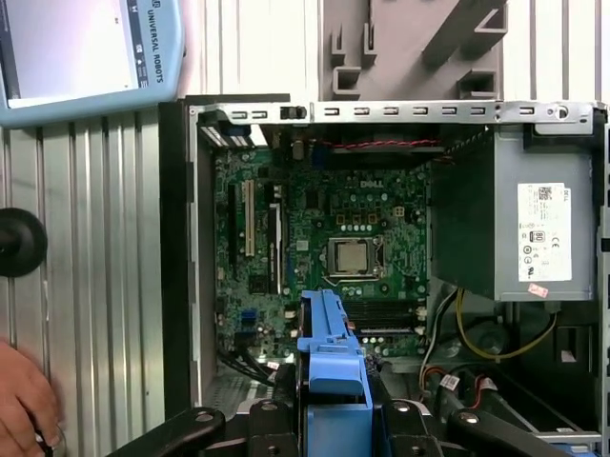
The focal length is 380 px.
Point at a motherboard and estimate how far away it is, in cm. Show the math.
Position in the image: (301, 226)
Endpoints: (216, 252), (426, 252)
Size in the image = 426 - 216 = 210 px
Real size ~ 24.3 cm
Depth = focal length * real size / size in the image = 380 * 24.3 / 210 = 44.0 cm
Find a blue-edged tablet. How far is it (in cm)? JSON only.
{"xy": [81, 57], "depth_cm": 41.8}
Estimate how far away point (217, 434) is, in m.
0.101
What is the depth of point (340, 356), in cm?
13.7
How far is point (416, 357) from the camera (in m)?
0.443
